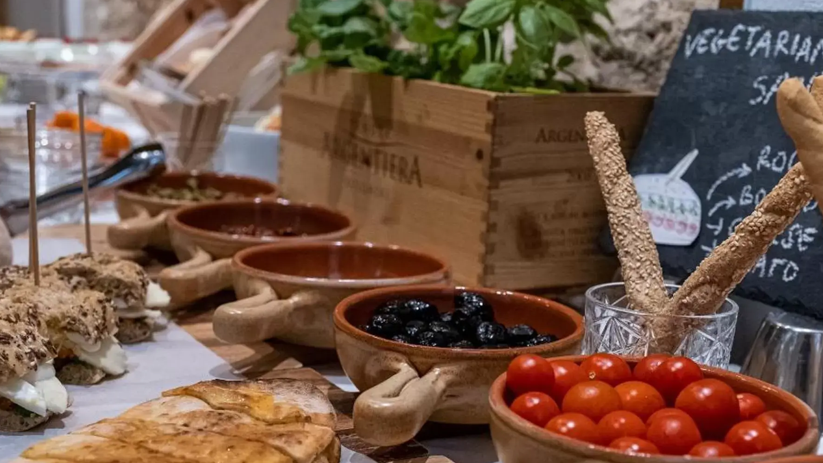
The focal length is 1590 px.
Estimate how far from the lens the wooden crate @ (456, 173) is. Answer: 125.4 centimeters
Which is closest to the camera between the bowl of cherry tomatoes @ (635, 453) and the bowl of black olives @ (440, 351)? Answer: the bowl of cherry tomatoes
